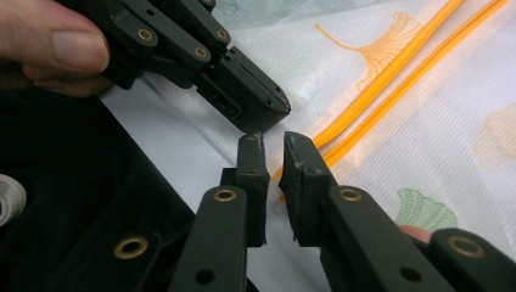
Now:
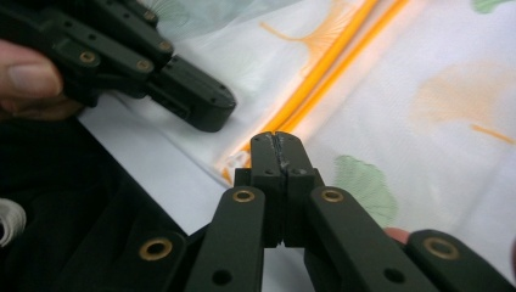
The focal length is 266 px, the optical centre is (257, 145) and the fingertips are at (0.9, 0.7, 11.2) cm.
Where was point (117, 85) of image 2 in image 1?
[167, 71]
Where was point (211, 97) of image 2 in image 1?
[267, 99]
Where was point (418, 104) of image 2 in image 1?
[484, 136]
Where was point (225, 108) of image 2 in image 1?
[280, 113]
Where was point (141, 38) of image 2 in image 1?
[199, 22]
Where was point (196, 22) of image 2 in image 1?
[242, 14]
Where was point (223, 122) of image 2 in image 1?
[270, 127]
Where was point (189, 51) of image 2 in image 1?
[237, 44]
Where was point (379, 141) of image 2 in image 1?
[447, 177]
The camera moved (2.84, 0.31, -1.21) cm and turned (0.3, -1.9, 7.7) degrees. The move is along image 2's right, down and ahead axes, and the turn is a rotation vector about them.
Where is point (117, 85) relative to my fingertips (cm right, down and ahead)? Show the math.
In image 1: (167, 71)
Lens distortion: small
With the camera's turn undone = (167, 71) rotated by (-0.3, 1.9, -7.7) degrees = (168, 85)
Parallax in x = 168 - 117 = 51 px
Pixels from centre = 168 - 257 = -89 px
Depth = (focal length * move right - pixels from centre * move ahead) / parallax = (266 * 2.84 - (-89) * (-1.21)) / 51 = (755.44 - 107.69) / 51 = 647.75 / 51 = 12.7 cm
Right of the camera = (x - centre x) * depth / focal length = (117 - 257) * 12.7 / 266 = -6.7 cm
Down from the camera = (y - centre y) * depth / focal length = (85 - 145) * 12.7 / 266 = -2.9 cm
Offset = (right, down, depth) - fingertips = (-6.7, -2.9, 12.7) - (0.9, 0.7, 11.2) = (-7.6, -3.6, 1.5) cm
Would the fingertips close on that exact spot? no
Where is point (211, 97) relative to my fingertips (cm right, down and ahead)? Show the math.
In image 1: (267, 99)
Lens distortion: small
With the camera's turn undone = (267, 99) rotated by (-0.3, 1.9, -7.7) degrees = (270, 99)
Parallax in x = 270 - 211 = 59 px
Pixels from centre = 270 - 257 = 13 px
Depth = (focal length * move right - pixels from centre * move ahead) / parallax = (266 * 2.84 - 13 * (-1.21)) / 59 = (755.44 - (-15.73)) / 59 = 771.17 / 59 = 13.1 cm
Right of the camera = (x - centre x) * depth / focal length = (211 - 257) * 13.1 / 266 = -2.3 cm
Down from the camera = (y - centre y) * depth / focal length = (97 - 145) * 13.1 / 266 = -2.4 cm
Offset = (right, down, depth) - fingertips = (-2.3, -2.4, 13.1) - (0.9, 0.7, 11.2) = (-3.2, -3.1, 1.9) cm
Would the fingertips close on that exact spot? no
